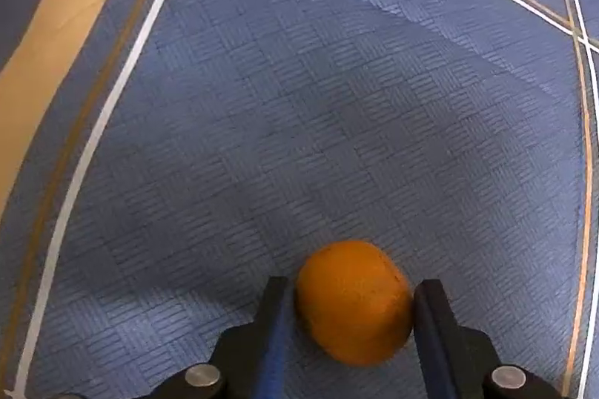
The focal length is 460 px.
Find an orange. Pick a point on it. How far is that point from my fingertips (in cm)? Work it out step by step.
Where the fingertips would meet: pixel (347, 287), depth ≈ 13.1 cm
Orange: pixel (351, 291), depth ≈ 10.9 cm
Ahead = object depth - fingertip depth = 10.9 - 13.1 = -2.2 cm
Right of the fingertips ≈ 0.1 cm
Down from the fingertips ≈ -0.5 cm
Straight-line distance = √(ahead² + right² + down²) = √((-2.2)² + 0.1² + (-0.5)²) = 2.3 cm
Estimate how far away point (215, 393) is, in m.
0.070
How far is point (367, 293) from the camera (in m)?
0.110
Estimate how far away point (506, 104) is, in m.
0.183
